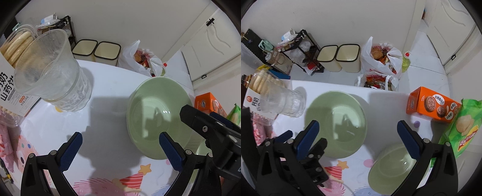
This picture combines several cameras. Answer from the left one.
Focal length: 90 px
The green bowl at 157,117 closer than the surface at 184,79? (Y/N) Y
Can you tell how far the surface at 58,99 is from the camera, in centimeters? Approx. 9.3 centimeters
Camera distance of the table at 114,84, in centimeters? Approx. 17.2 centimeters
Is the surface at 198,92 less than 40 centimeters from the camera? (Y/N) N
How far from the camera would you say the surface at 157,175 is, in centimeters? Approx. 14.9 centimeters
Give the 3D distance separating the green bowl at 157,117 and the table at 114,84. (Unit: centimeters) Approx. 10.3 centimeters
